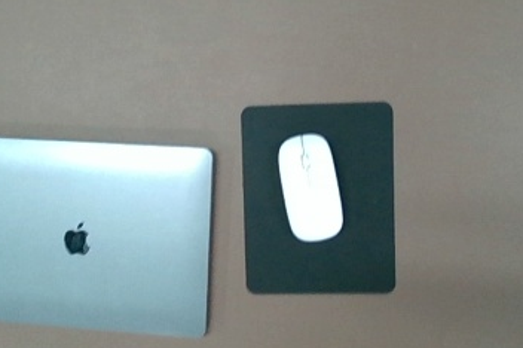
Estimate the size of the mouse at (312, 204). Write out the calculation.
Physical span ≈ 11.6 cm
Endpoints: (301, 135), (319, 242)
Span in pixels = √((319 - 301)² + (242 - 135)²) = 109 px
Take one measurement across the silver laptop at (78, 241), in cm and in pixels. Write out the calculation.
Physical span ≈ 20.9 cm
Endpoints: (74, 326), (83, 144)
Span in pixels = √((83 - 74)² + (326 - 144)²) = 182 px
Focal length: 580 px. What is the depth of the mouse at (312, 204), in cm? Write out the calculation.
Depth = focal length × physical span / span in pixels = 580 × 11.6 / 109 = 61.7 cm
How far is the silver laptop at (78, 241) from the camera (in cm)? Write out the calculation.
Depth = focal length × physical span / span in pixels = 580 × 20.9 / 182 = 66.6 cm
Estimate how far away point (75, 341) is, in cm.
66.2
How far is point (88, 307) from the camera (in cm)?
65.4
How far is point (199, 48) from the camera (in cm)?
63.3
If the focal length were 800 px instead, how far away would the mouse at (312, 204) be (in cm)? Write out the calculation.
Depth = focal length × physical span / span in pixels = 800 × 11.6 / 109 = 85.1 cm
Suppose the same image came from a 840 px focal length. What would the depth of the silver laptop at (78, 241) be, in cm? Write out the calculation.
Depth = focal length × physical span / span in pixels = 840 × 20.9 / 182 = 96.5 cm
